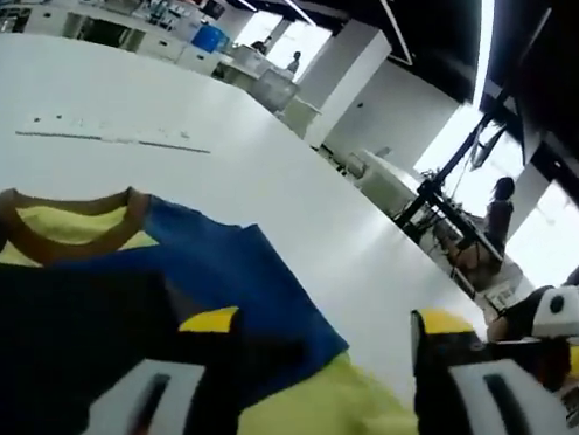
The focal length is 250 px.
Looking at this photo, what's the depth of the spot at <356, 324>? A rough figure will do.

Approximately 0.22 m.

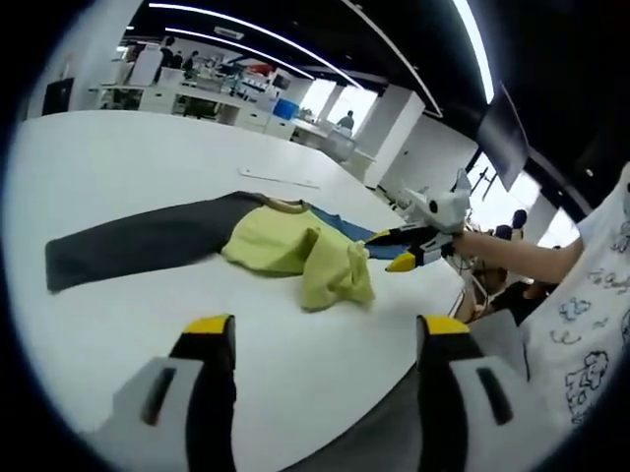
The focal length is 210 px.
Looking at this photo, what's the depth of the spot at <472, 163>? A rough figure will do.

Approximately 0.88 m.

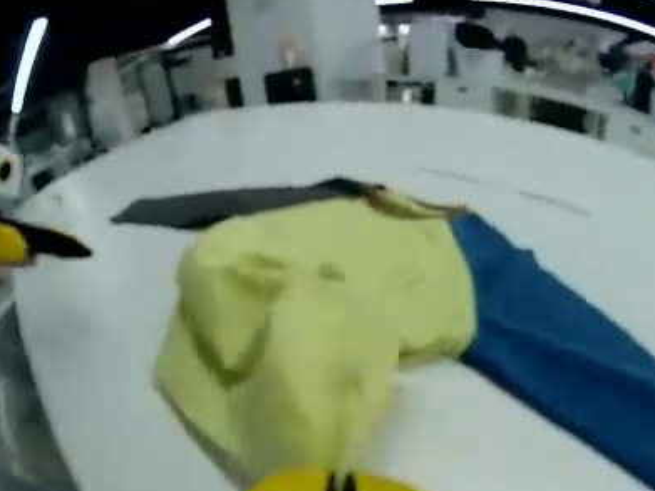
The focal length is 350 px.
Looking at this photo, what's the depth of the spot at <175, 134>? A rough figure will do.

Approximately 1.33 m.

